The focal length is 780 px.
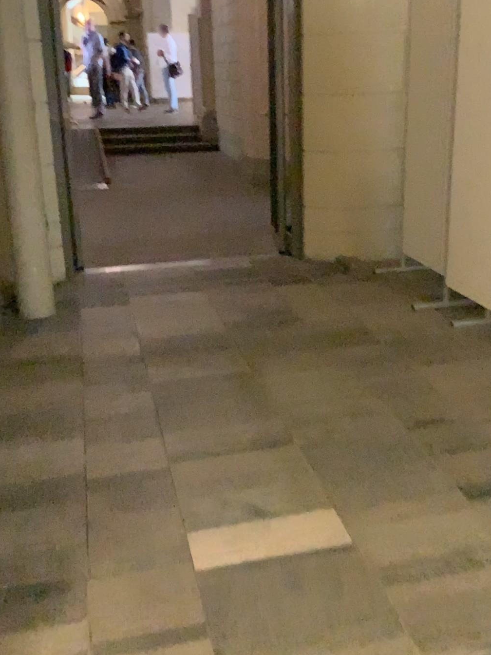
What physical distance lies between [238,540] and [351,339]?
188 cm

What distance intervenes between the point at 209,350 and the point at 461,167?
1748 millimetres

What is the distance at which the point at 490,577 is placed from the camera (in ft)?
7.44

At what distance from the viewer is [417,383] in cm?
361

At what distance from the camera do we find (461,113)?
4.21 meters

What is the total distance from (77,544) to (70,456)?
1.97 feet

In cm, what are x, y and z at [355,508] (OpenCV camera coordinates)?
(37, 60, 265)

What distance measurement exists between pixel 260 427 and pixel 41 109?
7.89 ft

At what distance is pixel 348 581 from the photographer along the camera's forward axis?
7.52 ft

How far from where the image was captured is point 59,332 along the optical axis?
4.47 m

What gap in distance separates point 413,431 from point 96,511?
1286 millimetres

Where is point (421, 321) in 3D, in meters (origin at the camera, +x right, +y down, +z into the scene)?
(1.00, -0.03, 4.41)

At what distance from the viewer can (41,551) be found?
2.50 meters

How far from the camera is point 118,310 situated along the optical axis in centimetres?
480

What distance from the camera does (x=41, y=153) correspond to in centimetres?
455

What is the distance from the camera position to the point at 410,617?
6.99 feet

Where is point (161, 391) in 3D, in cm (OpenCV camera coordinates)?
(-38, 29, 364)
